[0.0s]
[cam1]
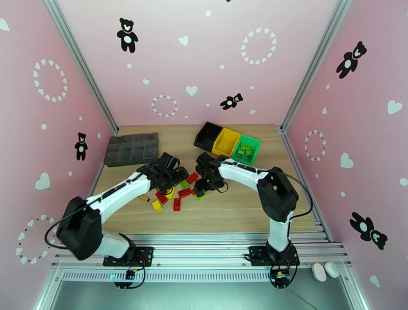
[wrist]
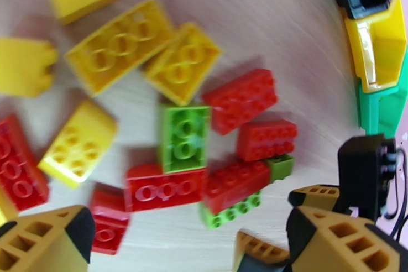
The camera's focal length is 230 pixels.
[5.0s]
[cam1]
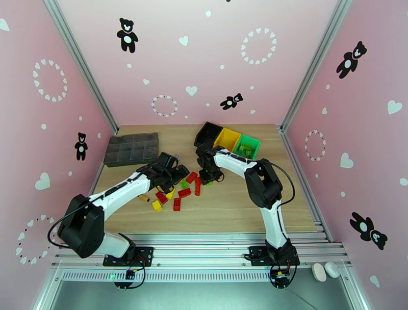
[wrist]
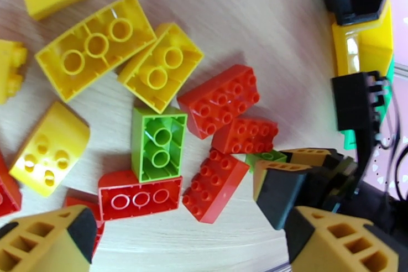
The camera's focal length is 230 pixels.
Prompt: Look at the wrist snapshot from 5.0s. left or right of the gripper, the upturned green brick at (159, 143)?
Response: left

